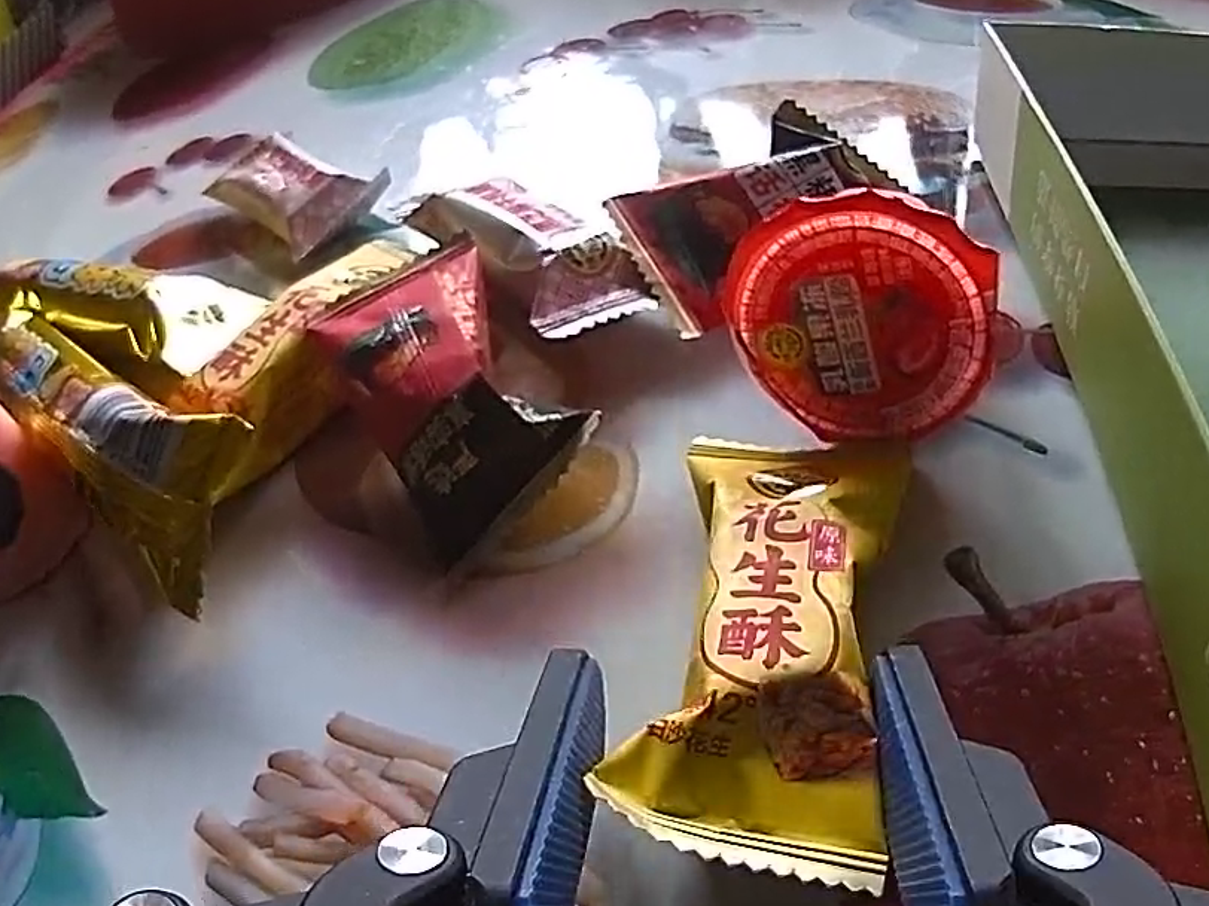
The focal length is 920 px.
> I'm trying to tell which is farther from the camera, the red-lidded jelly cup at [858, 307] or the gold snack packet at [767, 757].
The red-lidded jelly cup.
> To grasp the red-lidded jelly cup at [858, 307], what opening width is needed (cm)?
4.6 cm.
> Between the gold snack packet at [767, 757] and the red-lidded jelly cup at [858, 307], how far is it (cm)?
7.7 cm.
